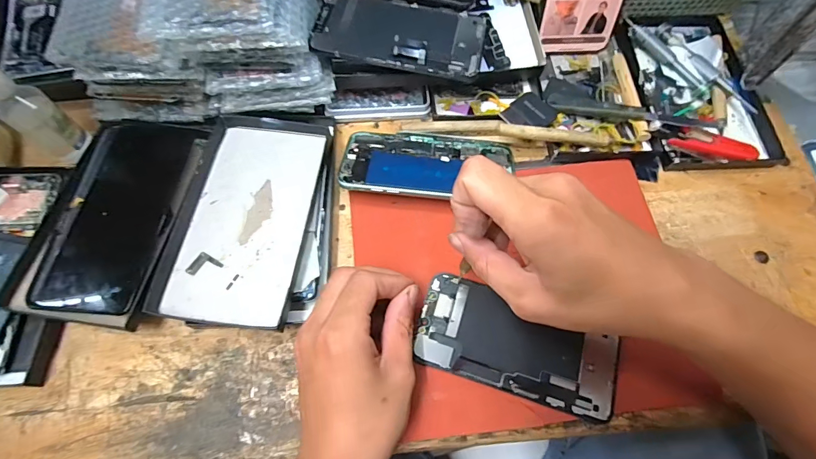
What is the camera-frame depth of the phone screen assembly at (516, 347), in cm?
30.3
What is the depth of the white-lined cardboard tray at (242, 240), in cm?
32.8
